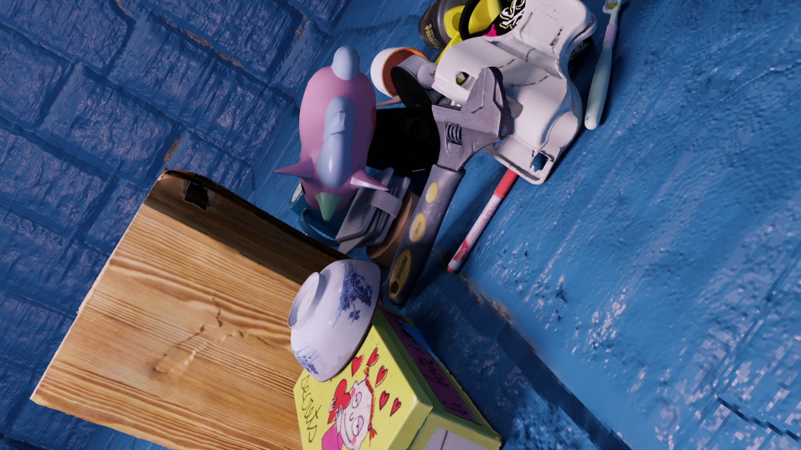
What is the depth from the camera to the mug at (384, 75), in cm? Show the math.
Edge pixels: (417, 49), (379, 91)
True size across the line of sight: about 9.2 cm
Size in pixels = sqrt((417 - 379)^2 + (91 - 49)^2) = 57 px
Focal length: about 570 px
Depth = focal length * true size / size in pixels = 570 * 9.2 / 57 = 92.0 cm
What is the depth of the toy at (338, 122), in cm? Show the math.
Edge pixels: (349, 46), (324, 219)
True size across the line of sight: about 20.5 cm
Size in pixels = sqrt((349 - 324)^2 + (219 - 46)^2) = 175 px
Depth = focal length * true size / size in pixels = 570 * 20.5 / 175 = 66.8 cm
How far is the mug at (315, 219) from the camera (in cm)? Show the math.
Edge pixels: (289, 202), (341, 224)
True size across the line of sight: about 8.4 cm
Size in pixels = sqrt((341 - 289)^2 + (224 - 202)^2) = 56 px
Depth = focal length * true size / size in pixels = 570 * 8.4 / 56 = 85.5 cm
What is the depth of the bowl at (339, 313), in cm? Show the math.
Edge pixels: (373, 263), (314, 379)
True size across the line of sight: about 11.4 cm
Size in pixels = sqrt((373 - 314)^2 + (379 - 263)^2) = 130 px
Depth = focal length * true size / size in pixels = 570 * 11.4 / 130 = 50.0 cm
